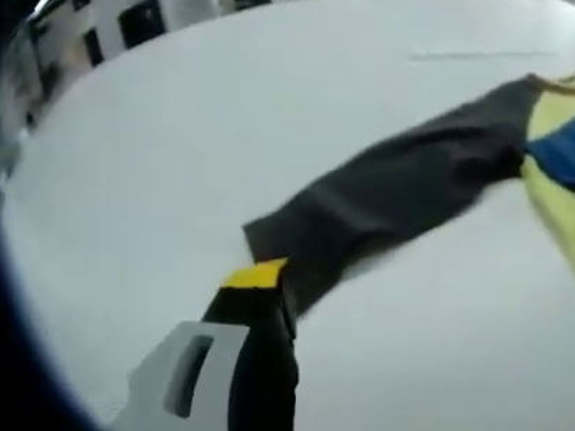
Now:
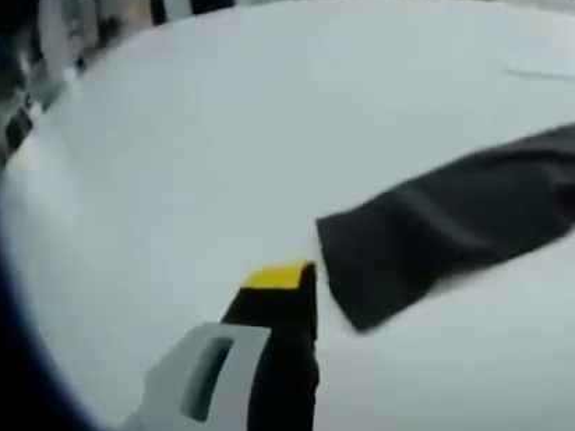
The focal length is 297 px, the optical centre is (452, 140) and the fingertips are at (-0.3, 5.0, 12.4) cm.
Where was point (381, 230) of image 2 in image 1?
[300, 228]
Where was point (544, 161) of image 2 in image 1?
[446, 139]
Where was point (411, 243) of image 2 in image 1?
[324, 237]
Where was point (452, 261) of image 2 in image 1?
[355, 247]
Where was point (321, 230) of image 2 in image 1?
[249, 235]
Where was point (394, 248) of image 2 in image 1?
[310, 242]
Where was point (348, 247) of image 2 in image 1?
[273, 248]
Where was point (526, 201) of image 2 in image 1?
[428, 181]
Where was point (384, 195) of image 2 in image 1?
[301, 195]
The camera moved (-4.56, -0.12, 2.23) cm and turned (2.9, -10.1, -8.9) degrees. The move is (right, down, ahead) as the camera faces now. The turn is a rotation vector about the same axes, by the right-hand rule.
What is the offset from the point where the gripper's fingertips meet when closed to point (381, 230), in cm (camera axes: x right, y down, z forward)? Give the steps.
In image 1: (300, 228)
Lens distortion: too large to triangulate
Estimated depth: about 20.9 cm
Right of the camera: about -5.2 cm
Down from the camera: about 6.7 cm
Offset = (right, down, depth) - fingertips = (-5.2, 6.7, 20.9) - (-0.3, 5.0, 12.4) = (-4.9, 1.7, 8.5) cm
Would the fingertips close on that exact spot? no
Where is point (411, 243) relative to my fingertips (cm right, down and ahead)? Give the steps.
In image 1: (324, 237)
Lens distortion: too large to triangulate
Estimated depth: about 20.3 cm
Right of the camera: about -3.0 cm
Down from the camera: about 7.4 cm
Offset = (right, down, depth) - fingertips = (-3.0, 7.4, 20.3) - (-0.3, 5.0, 12.4) = (-2.7, 2.4, 7.9) cm
Would the fingertips close on that exact spot? no
